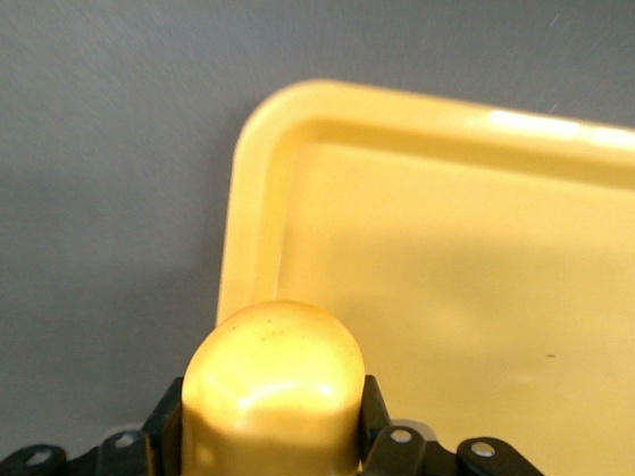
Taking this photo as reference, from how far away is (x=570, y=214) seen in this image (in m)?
0.23

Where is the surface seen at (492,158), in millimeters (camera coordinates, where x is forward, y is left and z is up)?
(212, -83, 38)

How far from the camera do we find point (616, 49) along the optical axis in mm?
215

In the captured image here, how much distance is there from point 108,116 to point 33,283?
95mm

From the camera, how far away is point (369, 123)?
7.54 inches

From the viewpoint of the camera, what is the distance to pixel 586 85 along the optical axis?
217mm

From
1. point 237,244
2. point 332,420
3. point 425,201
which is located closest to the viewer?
point 332,420

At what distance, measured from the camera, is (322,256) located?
0.726ft

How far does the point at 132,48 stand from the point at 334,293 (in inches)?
5.98

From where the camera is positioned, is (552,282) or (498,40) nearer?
(498,40)

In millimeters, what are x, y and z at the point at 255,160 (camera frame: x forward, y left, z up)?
(187, 27, 33)

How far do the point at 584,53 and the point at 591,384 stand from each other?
0.17m

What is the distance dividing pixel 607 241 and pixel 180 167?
220mm

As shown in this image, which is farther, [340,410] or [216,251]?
[216,251]

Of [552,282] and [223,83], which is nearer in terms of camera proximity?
[223,83]

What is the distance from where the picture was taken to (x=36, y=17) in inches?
7.81

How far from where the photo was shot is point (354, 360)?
0.460 ft

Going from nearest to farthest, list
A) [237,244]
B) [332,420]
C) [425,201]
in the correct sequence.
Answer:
[332,420], [237,244], [425,201]

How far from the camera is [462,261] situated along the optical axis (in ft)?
0.74

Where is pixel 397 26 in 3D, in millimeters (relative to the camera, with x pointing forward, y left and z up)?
(207, -37, 98)

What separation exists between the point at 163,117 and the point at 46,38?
0.206ft

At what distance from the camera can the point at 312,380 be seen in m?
0.13

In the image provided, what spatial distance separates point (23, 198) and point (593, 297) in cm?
29.7
